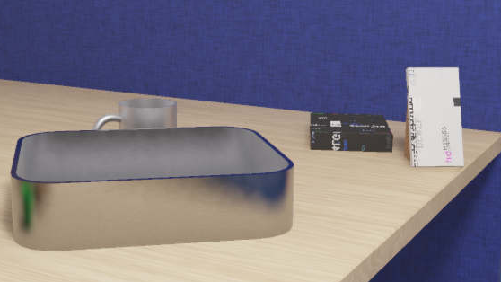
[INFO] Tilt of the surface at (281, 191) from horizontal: 90°
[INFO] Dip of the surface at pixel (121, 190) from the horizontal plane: 90°
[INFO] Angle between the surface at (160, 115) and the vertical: 1°
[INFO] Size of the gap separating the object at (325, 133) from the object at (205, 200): 18.8 centimeters
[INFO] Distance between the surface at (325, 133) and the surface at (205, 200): 41.8 centimeters
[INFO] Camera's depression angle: 12°
